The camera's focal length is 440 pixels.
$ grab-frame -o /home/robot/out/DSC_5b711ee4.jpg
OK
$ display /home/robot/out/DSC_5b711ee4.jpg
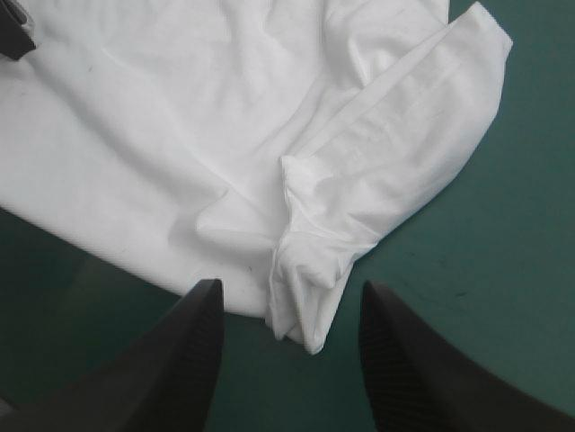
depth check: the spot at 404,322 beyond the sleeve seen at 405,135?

No.

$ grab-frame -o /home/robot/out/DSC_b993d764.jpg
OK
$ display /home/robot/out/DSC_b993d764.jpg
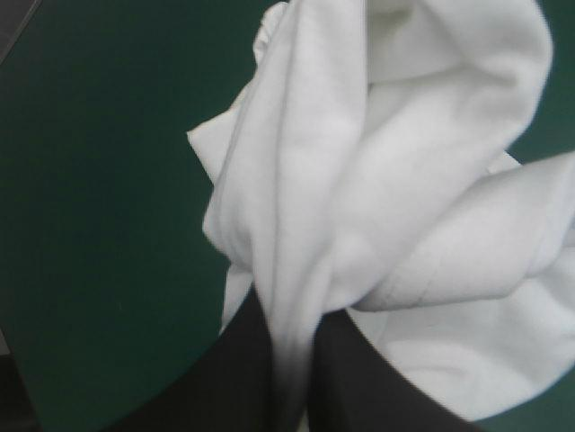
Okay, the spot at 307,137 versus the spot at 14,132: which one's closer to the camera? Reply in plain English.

That would be the spot at 307,137.

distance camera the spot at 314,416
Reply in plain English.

Approximately 3.6 in.

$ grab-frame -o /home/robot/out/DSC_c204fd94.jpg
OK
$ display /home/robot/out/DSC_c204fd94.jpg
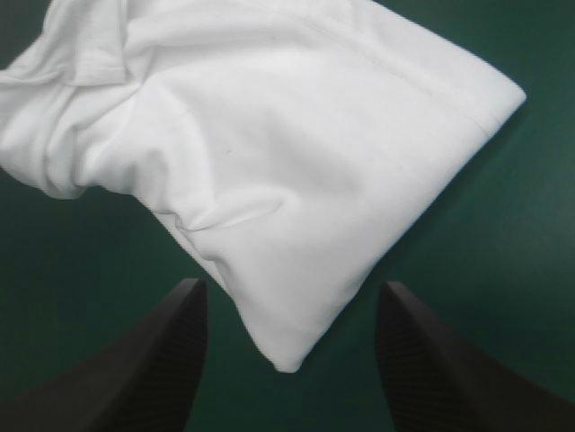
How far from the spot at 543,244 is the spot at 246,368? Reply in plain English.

Estimated: 6.0 in.

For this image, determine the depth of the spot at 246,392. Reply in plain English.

It's roughly 9.1 in from the lens.

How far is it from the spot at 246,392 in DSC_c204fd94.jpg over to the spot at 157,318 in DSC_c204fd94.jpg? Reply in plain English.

About 6.1 in apart.

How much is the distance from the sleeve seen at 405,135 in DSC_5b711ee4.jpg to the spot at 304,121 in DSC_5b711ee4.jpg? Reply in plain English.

roughly 3.0 in

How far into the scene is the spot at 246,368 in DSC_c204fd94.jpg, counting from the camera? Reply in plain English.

I'd say 9.2 in.

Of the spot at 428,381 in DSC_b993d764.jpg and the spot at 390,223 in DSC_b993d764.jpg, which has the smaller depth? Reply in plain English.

The spot at 390,223 in DSC_b993d764.jpg is closer.

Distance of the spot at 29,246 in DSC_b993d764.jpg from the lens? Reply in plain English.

Close to 17.5 in.

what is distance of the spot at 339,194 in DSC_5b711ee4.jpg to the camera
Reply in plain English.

11.8 in from the camera.

